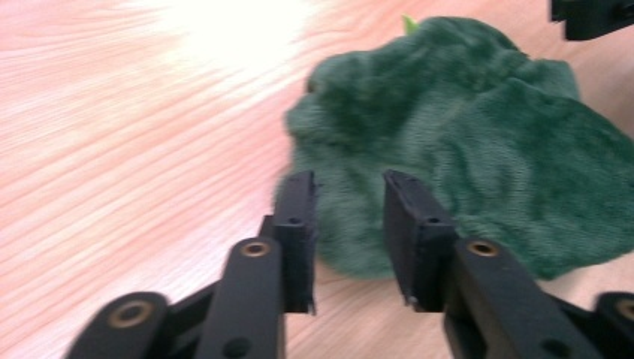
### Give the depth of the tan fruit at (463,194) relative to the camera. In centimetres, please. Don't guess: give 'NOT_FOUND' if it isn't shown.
NOT_FOUND

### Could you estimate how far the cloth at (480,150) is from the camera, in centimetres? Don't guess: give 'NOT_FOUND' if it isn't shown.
15.5

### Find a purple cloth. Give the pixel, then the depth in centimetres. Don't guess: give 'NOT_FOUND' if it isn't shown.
NOT_FOUND

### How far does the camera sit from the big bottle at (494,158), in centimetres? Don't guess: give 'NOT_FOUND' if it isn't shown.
NOT_FOUND

